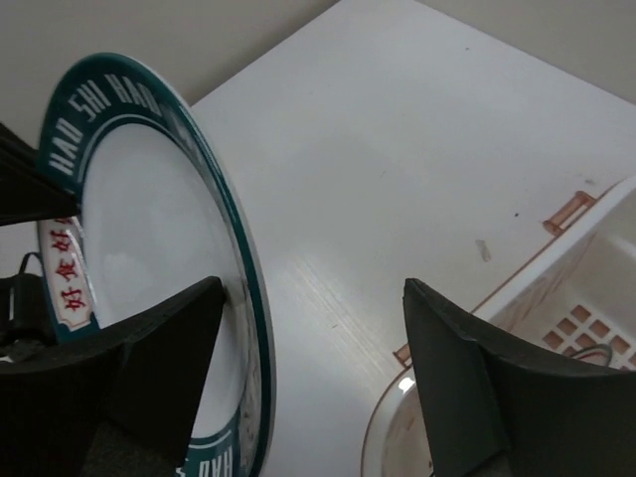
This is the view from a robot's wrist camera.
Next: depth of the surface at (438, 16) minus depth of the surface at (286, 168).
approximately 9.0 cm
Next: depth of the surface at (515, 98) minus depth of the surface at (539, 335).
approximately 16.0 cm
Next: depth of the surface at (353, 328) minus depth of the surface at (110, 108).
approximately 29.7 cm
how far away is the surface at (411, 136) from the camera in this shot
approximately 58.0 cm
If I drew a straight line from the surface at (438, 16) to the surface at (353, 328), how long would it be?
approximately 57.3 cm
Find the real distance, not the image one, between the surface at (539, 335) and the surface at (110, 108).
approximately 43.5 cm
